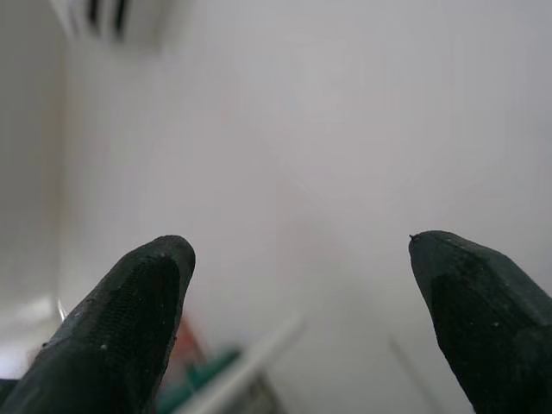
Estimate the camera's range to pixel <474, 338>. Roughly is fine. Close to 0.07 m.
Estimate the camera's range to pixel <157, 291>. Roughly is fine. Close to 0.07 m.
Estimate the camera's range to pixel <71, 326>. Roughly is fine. Close to 0.06 m.
